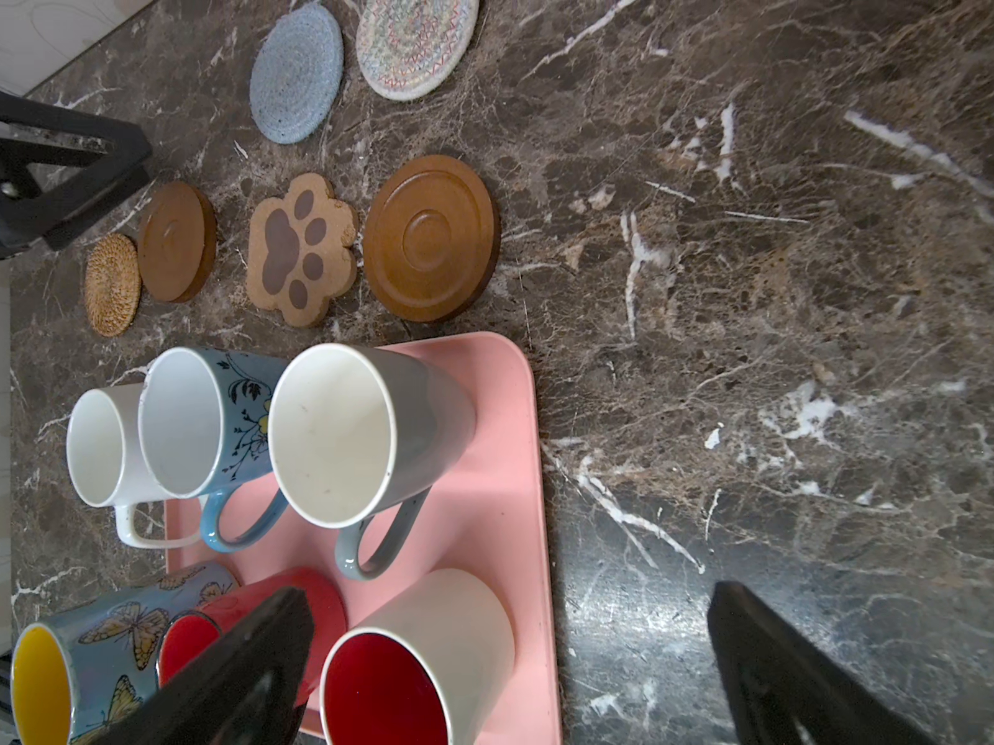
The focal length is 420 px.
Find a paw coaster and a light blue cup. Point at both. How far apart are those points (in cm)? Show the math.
Paw coaster: pixel (301, 267), depth ≈ 34.5 cm
Light blue cup: pixel (189, 376), depth ≈ 26.1 cm
Offset in the image plane ≈ 8.7 cm
Depth offset = 34.5 - 26.1 = 8.4 cm
Distance = √(offset in the image plane² + depth offset²) = √(8.7² + 8.4²) = 12.1 cm
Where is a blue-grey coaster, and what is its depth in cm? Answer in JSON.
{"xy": [301, 58], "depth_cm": 35.3}
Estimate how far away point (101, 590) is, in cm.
46.3
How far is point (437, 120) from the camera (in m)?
0.30
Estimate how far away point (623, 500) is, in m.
0.25
